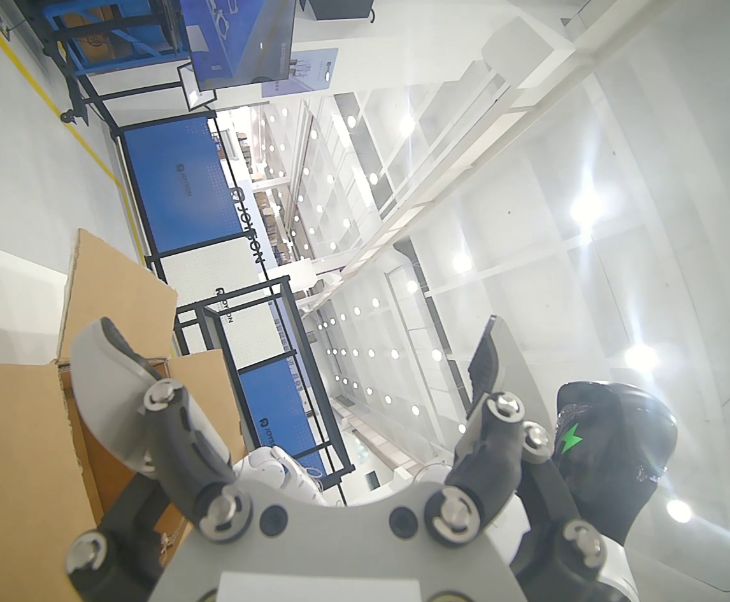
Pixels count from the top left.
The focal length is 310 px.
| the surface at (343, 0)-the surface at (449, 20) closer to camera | surface at (343, 0) |
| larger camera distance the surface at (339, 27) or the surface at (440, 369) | surface at (440, 369) |
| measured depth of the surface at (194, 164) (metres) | 3.2 |
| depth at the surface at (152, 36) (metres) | 2.1 |
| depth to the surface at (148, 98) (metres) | 2.8 |
